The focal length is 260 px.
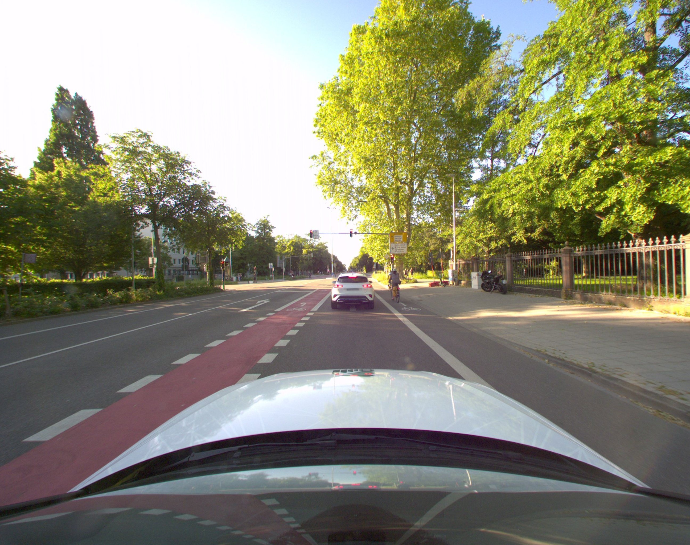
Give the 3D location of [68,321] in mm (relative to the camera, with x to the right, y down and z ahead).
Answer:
(-10901, 1913, 10015)

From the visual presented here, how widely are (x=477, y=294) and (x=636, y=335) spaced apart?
26.7ft

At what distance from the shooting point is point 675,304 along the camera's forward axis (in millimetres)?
6680

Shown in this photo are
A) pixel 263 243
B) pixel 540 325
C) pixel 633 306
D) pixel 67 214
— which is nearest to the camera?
pixel 540 325

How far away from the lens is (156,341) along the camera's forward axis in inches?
236

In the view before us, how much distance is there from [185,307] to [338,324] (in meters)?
9.38

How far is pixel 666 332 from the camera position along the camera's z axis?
519cm

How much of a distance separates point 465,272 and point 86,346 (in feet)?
64.8

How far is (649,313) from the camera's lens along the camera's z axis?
6.81 meters

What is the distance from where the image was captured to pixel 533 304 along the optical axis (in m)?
9.39

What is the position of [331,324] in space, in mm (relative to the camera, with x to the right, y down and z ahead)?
(-539, 1556, 7558)

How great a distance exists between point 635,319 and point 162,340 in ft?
37.7

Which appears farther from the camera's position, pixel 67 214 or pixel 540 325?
pixel 67 214

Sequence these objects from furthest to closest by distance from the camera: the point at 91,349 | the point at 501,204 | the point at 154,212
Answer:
the point at 154,212 > the point at 501,204 > the point at 91,349

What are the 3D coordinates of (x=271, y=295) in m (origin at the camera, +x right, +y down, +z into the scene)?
(-5.28, 1.64, 17.42)

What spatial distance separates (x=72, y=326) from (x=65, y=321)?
84.7 inches

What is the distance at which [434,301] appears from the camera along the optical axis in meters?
12.5

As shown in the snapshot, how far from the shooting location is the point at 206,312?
10382mm

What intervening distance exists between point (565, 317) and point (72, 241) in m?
32.2

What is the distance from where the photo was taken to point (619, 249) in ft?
26.5

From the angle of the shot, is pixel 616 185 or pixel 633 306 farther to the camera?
pixel 616 185

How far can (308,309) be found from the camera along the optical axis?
34.7 feet

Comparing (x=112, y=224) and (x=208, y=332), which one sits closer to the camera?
(x=208, y=332)
